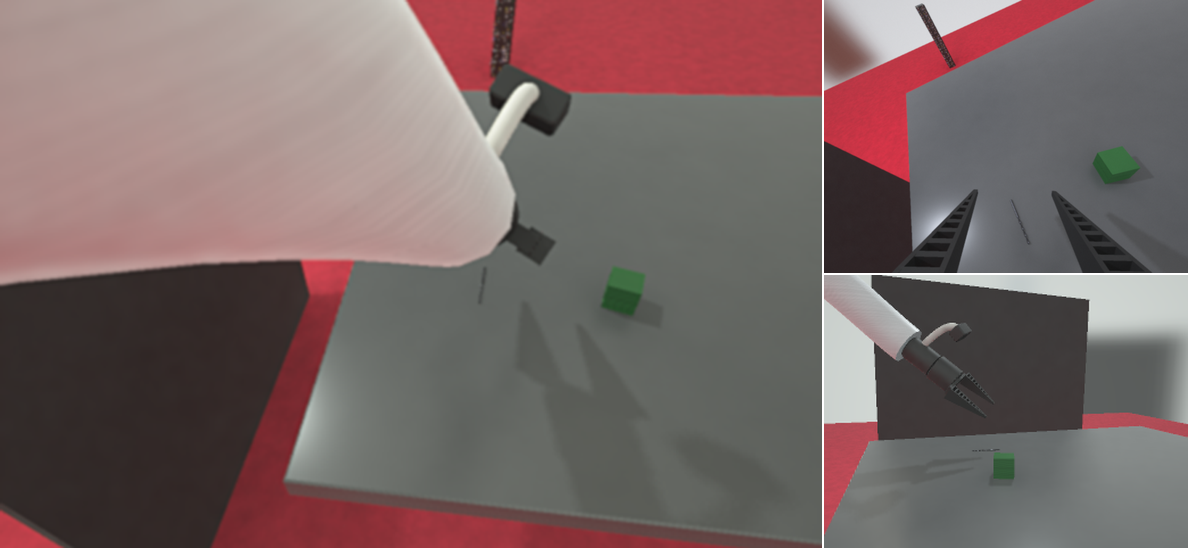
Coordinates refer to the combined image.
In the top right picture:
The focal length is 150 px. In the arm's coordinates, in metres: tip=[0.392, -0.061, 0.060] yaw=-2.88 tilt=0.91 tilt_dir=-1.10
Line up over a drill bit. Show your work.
Drill bit: at (1019, 221)
Where the gripper would land if lowered vertically: (1027, 211)
Error right in the image ≈ -0.012 m
Error up in the image ≈ -0.012 m
Image right, in the arm's axes = (cos(yaw), sin(yaw)) = (cos(-2.88), sin(-2.88)) = (-0.966, -0.259)
Image up, in the arm's axes = (-sin(yaw), cos(yaw)) = (0.259, -0.966)
Move = error right * image right + error up * image up = -0.012 * (-0.966, -0.259) + (-0.012) * (0.259, -0.966) = (0.008, 0.015) m
Target = tip + move = (0.392, -0.061) + (0.008, 0.015) = (0.400, -0.046) m
Distance to move = sqrt(0.008^2 + 0.015^2) = 0.017 m
Lined up to begin with (within 0.02 m)? 0.017 < 0.02, so yes
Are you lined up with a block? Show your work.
Block: at (1115, 165)
Where the gripper would land if lowered vertically: (1027, 211)
Error right in the image ≈ 0.123 m
Error up in the image ≈ 0.045 m
Image right, in the arm's axes = (cos(yaw), sin(yaw)) = (cos(-2.88), sin(-2.88)) = (-0.966, -0.259)
Image up, in the arm's axes = (-sin(yaw), cos(yaw)) = (0.259, -0.966)
Move = error right * image right + error up * image up = 0.123 * (-0.966, -0.259) + 0.045 * (0.259, -0.966) = (-0.107, -0.075) m
Target = tip + move = (0.392, -0.061) + (-0.107, -0.075) = (0.285, -0.136) m
Distance to move = sqrt((-0.107)^2 + (-0.075)^2) = 0.131 m
Lined up (within 0.02 m)? 0.131 >= 0.02, so no
